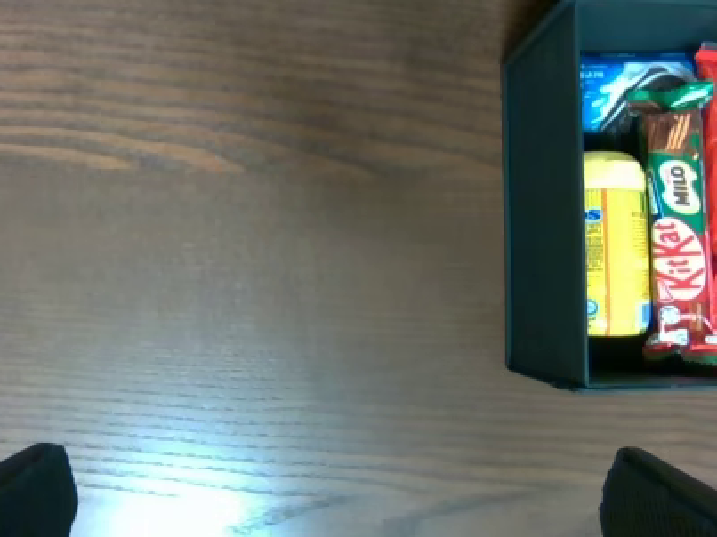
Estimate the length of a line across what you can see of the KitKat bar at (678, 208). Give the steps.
True span ≈ 13.6 cm
Edges: (671, 91), (689, 360)
Span in pixels = √((689 − 671)² + (360 − 91)²) = 270 px
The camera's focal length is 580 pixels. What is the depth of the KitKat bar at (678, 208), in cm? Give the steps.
Distance = focal length × true span ÷ span in pixels = 580 × 13.6 ÷ 270 = 29.2 cm
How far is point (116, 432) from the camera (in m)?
0.315
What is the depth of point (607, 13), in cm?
27.5
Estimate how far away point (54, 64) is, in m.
0.321
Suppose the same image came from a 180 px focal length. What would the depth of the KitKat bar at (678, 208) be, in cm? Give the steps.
Distance = focal length × true span ÷ span in pixels = 180 × 13.6 ÷ 270 = 9.1 cm
